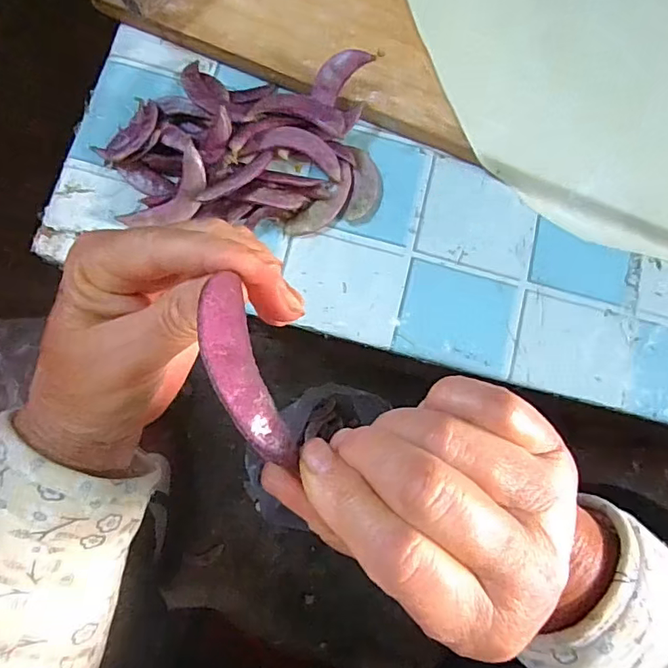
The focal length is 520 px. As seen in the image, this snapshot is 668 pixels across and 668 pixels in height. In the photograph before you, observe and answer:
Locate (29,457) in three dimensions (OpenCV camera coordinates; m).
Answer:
(-0.131, 0.053, 0.222)

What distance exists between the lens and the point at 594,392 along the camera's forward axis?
0.428 m

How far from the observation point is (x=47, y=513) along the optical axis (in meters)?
0.225

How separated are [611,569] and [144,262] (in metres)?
0.235

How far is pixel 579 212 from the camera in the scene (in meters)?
0.450

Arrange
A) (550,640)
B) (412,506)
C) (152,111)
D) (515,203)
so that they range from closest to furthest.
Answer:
(412,506) → (550,640) → (152,111) → (515,203)

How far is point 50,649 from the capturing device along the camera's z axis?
0.239 meters

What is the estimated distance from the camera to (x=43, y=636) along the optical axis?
23.4 centimetres

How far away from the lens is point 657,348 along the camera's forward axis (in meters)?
0.436

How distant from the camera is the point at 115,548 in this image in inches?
10.02

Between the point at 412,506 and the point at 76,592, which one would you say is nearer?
the point at 412,506

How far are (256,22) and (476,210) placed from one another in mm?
241

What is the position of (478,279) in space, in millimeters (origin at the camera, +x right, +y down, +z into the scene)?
(120, -46, 430)

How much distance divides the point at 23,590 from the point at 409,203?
364 millimetres

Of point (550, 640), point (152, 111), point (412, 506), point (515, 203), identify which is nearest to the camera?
point (412, 506)

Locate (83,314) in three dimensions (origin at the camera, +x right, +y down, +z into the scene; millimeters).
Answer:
(-101, -8, 209)

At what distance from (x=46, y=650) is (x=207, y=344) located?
0.188 meters

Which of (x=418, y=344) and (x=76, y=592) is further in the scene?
(x=418, y=344)

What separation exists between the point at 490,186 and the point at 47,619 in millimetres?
428

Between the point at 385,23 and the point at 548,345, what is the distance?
0.306 metres

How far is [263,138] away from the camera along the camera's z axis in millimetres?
413

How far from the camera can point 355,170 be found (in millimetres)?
431

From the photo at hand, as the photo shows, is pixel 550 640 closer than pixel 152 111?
Yes
